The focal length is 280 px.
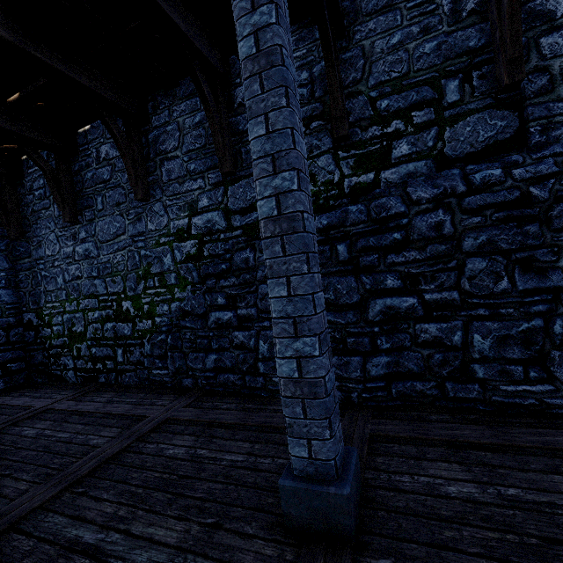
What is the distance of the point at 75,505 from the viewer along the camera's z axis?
272 centimetres

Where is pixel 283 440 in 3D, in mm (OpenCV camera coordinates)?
(26, 1894, 3357)

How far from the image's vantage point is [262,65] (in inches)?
82.2

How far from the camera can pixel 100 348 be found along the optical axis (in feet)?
22.0

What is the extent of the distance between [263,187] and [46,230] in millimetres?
7791

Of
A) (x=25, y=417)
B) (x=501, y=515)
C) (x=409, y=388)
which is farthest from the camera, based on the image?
(x=25, y=417)

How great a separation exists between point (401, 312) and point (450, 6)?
417 centimetres

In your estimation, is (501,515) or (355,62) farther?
(355,62)

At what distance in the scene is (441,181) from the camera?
3768 mm

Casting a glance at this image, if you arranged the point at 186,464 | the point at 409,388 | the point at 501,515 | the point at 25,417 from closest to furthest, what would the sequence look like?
the point at 501,515
the point at 186,464
the point at 409,388
the point at 25,417

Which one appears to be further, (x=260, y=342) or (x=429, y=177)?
(x=260, y=342)

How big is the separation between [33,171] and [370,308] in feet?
29.3

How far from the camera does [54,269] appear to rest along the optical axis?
23.5 feet

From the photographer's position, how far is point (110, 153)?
6230 millimetres

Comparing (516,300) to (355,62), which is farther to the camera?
(355,62)

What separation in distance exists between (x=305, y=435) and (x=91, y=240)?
6816 millimetres

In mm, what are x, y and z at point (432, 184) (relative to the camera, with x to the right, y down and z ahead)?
(2045, -1318, 3816)

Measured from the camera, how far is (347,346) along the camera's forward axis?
13.0ft

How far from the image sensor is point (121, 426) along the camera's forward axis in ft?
14.1

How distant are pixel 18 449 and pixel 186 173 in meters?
5.10

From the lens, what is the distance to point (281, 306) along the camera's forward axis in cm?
213

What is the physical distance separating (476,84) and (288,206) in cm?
365

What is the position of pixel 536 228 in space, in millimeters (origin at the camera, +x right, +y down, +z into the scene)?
(2877, -601, 3180)
